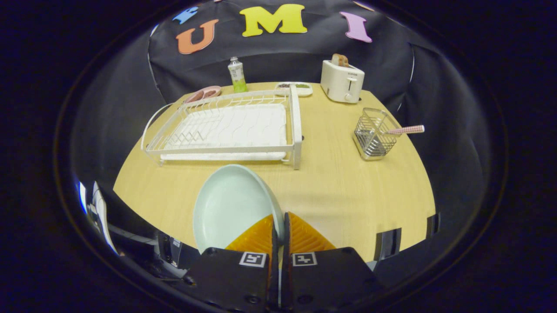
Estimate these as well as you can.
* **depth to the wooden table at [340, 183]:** 27 cm.
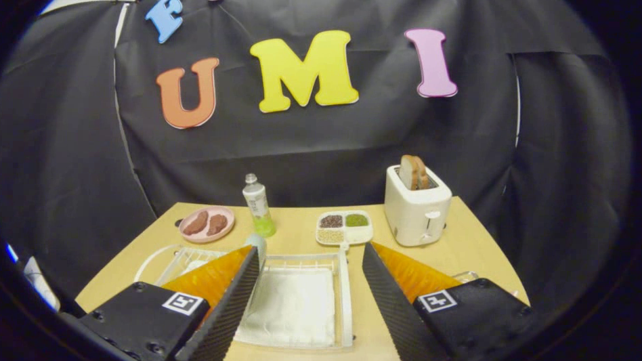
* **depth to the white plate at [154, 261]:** 47 cm.
